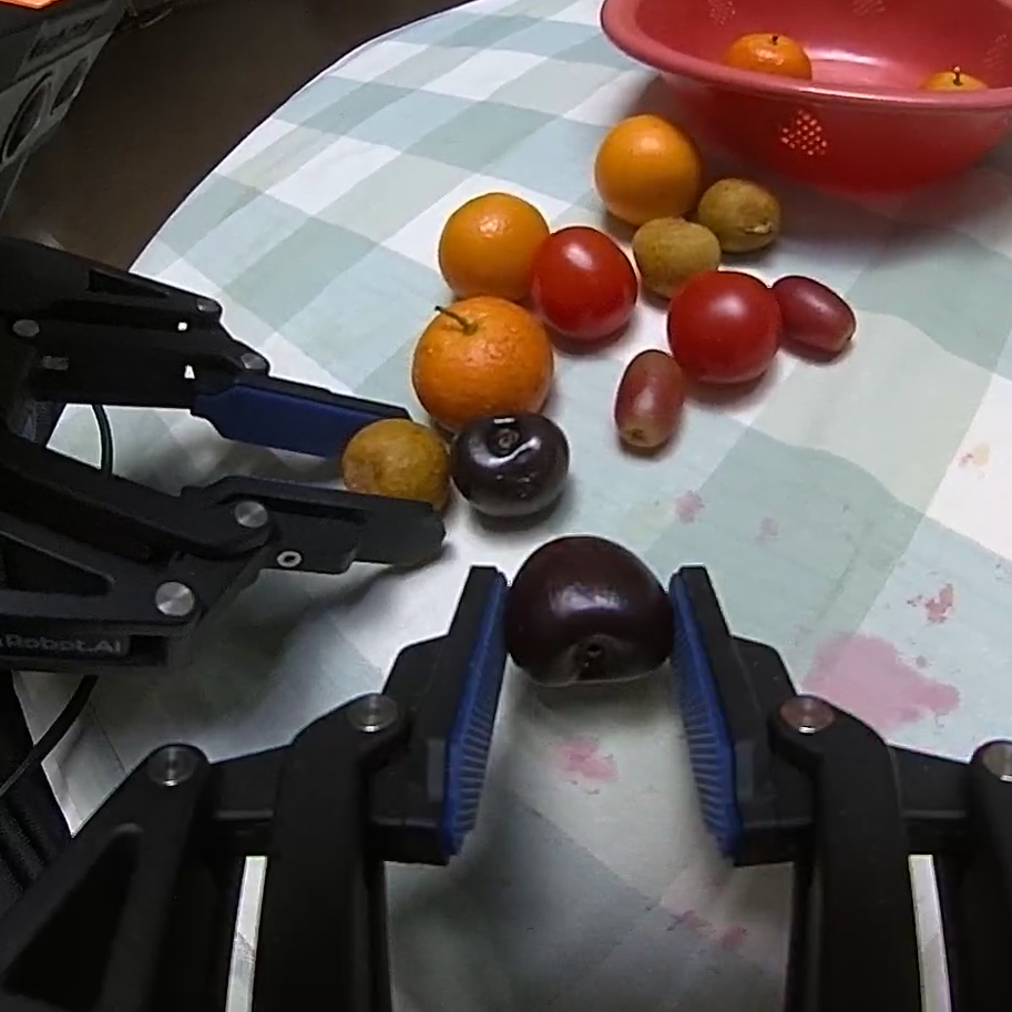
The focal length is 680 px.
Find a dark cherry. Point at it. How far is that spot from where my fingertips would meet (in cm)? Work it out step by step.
Where the fingertips would meet: pixel (591, 602), depth ≈ 12.9 cm
Dark cherry: pixel (590, 612), depth ≈ 10.7 cm
Forward = object depth - fingertip depth = 10.7 - 12.9 = -2.2 cm
Right of the fingertips ≈ 0.0 cm
Down from the fingertips ≈ -0.4 cm
Distance = √(forward² + right² + down²) = √((-2.2)² + 0.0² + (-0.4)²) = 2.2 cm
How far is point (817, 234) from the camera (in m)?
0.219
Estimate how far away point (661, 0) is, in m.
0.263
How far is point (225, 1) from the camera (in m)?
3.065
